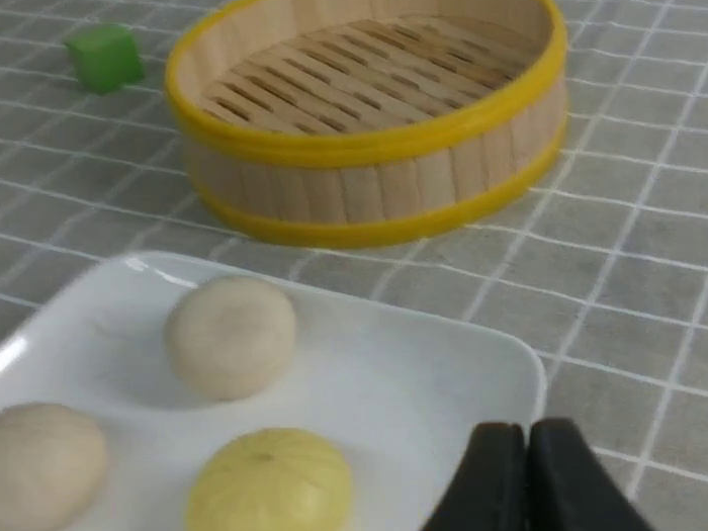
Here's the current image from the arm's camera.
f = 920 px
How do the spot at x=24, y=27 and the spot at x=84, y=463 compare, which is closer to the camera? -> the spot at x=84, y=463
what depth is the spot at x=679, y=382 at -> 36.5 centimetres
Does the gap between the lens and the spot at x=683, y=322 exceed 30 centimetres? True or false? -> true
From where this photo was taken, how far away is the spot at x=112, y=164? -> 59.4 centimetres
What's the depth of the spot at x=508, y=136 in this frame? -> 45.8 centimetres
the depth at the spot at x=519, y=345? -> 36.1 centimetres
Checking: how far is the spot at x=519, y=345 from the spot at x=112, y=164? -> 32.9 centimetres
